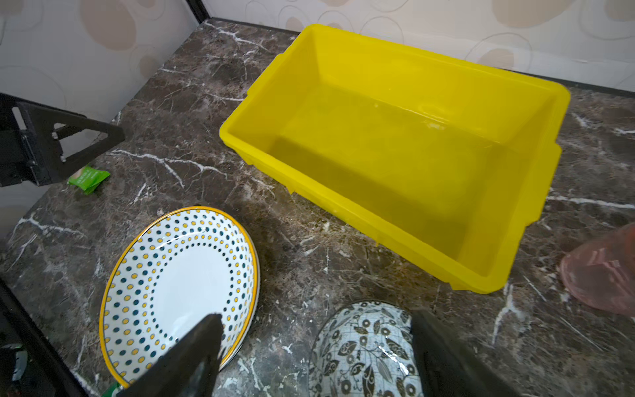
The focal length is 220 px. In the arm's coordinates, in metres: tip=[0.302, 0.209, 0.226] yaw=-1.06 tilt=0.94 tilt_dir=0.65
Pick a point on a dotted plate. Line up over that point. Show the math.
Dotted plate: at (186, 272)
Going straight down, the gripper lands at: (340, 318)
Offset right in the picture ≈ -0.223 m
Offset up in the picture ≈ 0.055 m
Picture right, in the arm's axes = (cos(yaw), sin(yaw)) = (cos(-1.06), sin(-1.06)) = (0.489, -0.872)
Picture up, in the arm's axes = (-sin(yaw), cos(yaw)) = (0.872, 0.489)
Move = offset right × picture right + offset up × picture up = -0.223 × (0.489, -0.872) + 0.055 × (0.872, 0.489) = (-0.061, 0.221) m
Target = tip + move = (0.302, 0.209) + (-0.061, 0.221) = (0.241, 0.430) m
Length of the move = √((-0.061)² + 0.221²) = 0.229 m
Lined up before the move (within 0.02 m)? 0.229 ≥ 0.02, so no
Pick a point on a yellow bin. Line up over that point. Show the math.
Yellow bin: at (408, 137)
Going straight down, the gripper lands at: (340, 318)
Offset right in the picture ≈ 0.118 m
Offset up in the picture ≈ 0.242 m
Picture right, in the arm's axes = (cos(yaw), sin(yaw)) = (cos(-1.06), sin(-1.06)) = (0.489, -0.872)
Picture up, in the arm's axes = (-sin(yaw), cos(yaw)) = (0.872, 0.489)
Move = offset right × picture right + offset up × picture up = 0.118 × (0.489, -0.872) + 0.242 × (0.872, 0.489) = (0.269, 0.015) m
Target = tip + move = (0.302, 0.209) + (0.269, 0.015) = (0.571, 0.224) m
Length of the move = √(0.269² + 0.015²) = 0.269 m
Lined up before the move (within 0.02 m)? 0.269 ≥ 0.02, so no
